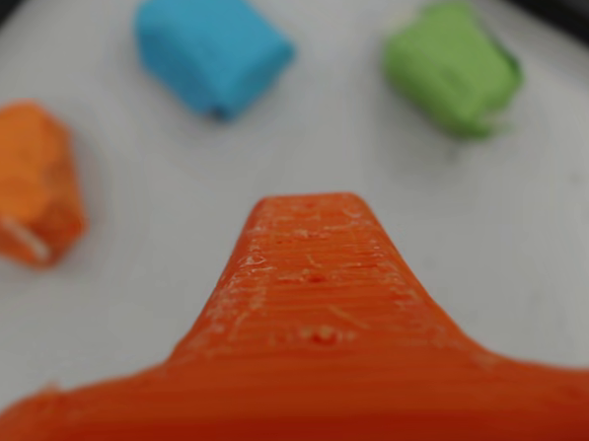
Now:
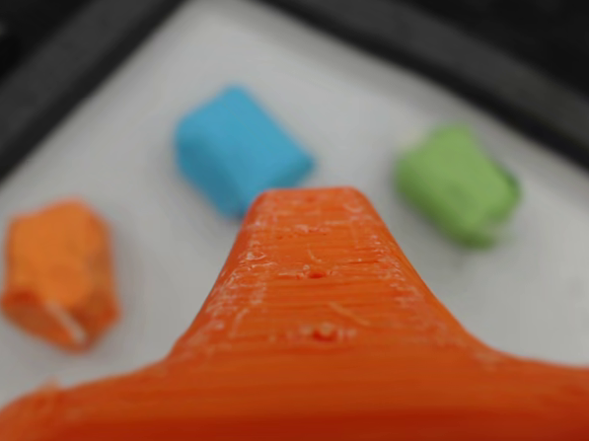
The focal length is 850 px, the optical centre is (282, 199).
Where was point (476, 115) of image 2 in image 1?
out of view
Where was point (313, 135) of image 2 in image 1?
[291, 17]
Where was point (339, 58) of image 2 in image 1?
out of view
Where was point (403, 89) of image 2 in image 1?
out of view
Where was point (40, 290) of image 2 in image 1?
out of view
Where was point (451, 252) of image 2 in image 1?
[445, 143]
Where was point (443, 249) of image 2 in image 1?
[436, 140]
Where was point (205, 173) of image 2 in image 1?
[172, 65]
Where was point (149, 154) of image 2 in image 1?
[109, 45]
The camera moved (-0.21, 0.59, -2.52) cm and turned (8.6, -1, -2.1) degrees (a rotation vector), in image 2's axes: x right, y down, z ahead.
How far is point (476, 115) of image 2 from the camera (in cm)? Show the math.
Same point in image 1: out of view, so can't triangulate
Depth by eye ≈ 30.4 cm
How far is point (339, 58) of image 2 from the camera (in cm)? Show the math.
Same point in image 1: out of view, so can't triangulate
Depth by eye ≈ 31.8 cm
